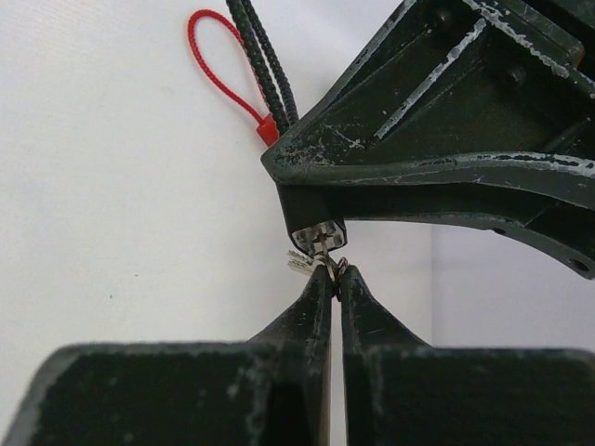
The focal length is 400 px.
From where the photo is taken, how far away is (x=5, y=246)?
0.822ft

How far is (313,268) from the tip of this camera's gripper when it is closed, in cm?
0.9

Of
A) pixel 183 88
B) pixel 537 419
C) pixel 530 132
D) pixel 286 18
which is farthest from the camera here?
pixel 286 18

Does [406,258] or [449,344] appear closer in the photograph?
[406,258]

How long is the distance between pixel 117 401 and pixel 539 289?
2.410ft

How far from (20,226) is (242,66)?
0.230 m

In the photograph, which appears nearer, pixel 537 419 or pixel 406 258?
pixel 537 419

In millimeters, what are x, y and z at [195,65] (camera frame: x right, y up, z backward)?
(-85, 134, -349)

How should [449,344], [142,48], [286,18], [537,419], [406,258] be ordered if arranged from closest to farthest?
[537,419] < [142,48] < [286,18] < [406,258] < [449,344]

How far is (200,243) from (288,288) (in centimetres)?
12.2

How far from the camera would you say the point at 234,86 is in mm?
381

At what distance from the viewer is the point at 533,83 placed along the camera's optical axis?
0.344ft

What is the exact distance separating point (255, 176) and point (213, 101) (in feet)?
0.257

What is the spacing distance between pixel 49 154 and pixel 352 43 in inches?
15.90

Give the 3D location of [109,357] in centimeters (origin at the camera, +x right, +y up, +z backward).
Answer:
(-1.6, -1.2, -3.6)

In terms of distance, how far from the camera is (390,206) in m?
0.156

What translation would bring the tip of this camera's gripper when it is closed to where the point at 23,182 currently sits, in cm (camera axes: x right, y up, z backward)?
(-17.9, 4.3, -10.9)

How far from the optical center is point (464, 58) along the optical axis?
0.369 feet

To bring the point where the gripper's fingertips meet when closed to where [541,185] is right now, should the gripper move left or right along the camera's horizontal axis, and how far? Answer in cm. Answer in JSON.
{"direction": "right", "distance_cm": 5.1}

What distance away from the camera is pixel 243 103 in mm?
383

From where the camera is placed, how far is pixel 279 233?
423mm

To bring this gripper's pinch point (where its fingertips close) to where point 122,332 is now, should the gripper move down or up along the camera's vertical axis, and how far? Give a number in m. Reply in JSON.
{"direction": "down", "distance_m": 0.060}

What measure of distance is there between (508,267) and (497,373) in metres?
0.726

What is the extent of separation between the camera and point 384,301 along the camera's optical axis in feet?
1.949

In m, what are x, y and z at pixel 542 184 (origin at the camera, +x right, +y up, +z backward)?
(0.065, 0.010, -0.100)

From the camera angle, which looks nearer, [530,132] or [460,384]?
[460,384]

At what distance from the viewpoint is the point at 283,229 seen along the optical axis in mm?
428
